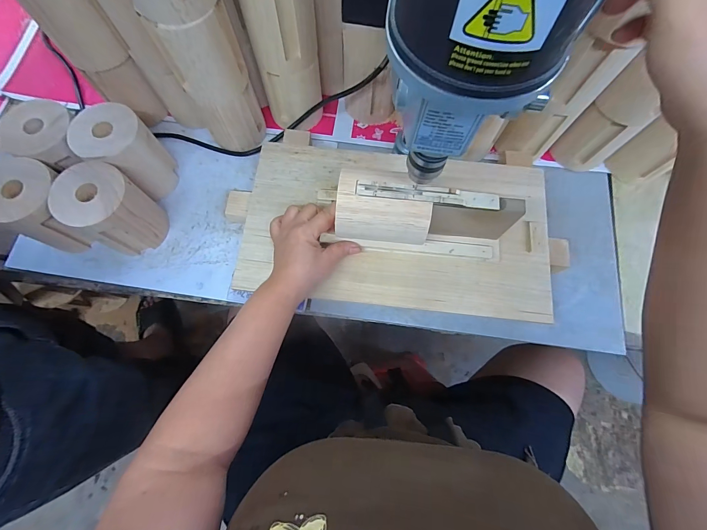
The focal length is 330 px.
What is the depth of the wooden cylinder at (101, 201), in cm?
40.5
